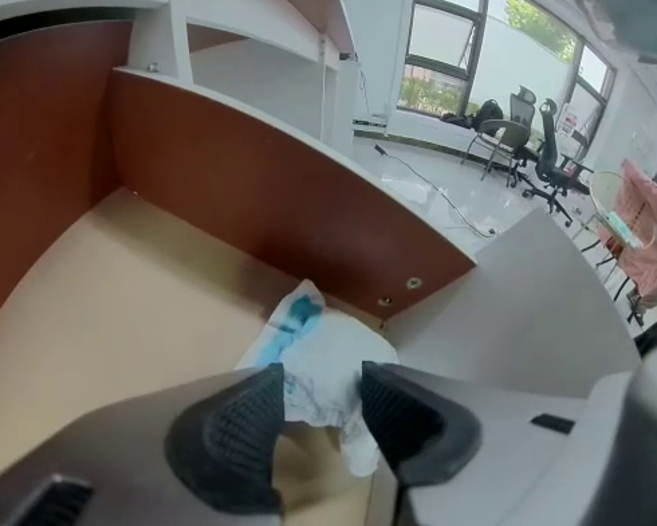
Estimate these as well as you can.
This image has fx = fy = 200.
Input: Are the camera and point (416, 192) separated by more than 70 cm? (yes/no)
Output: Yes
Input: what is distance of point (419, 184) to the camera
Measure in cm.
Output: 143.0 cm
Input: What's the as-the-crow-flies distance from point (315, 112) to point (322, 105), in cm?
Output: 2.6 cm
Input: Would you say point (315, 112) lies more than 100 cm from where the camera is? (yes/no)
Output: No
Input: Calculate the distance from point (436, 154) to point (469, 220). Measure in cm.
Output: 158.0 cm
